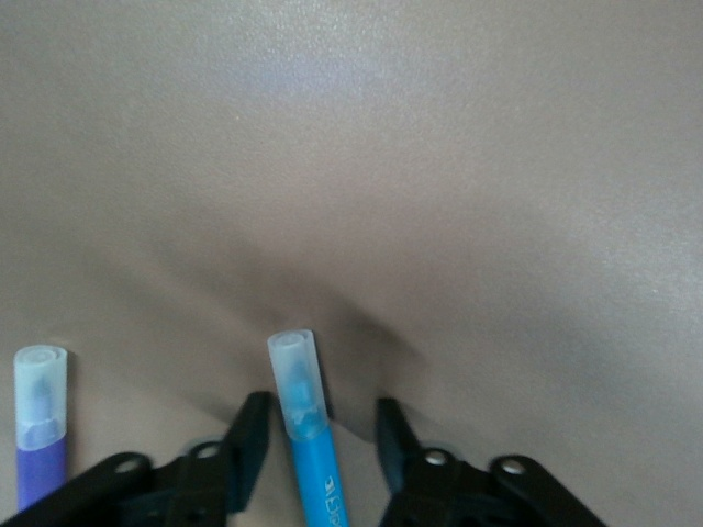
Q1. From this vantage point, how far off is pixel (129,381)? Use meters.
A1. I'd say 0.158 m.

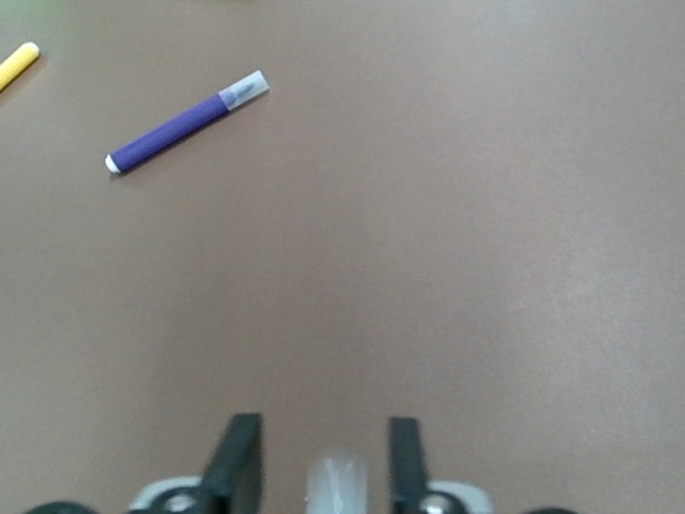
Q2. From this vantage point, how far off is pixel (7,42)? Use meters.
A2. I'd say 0.667 m.

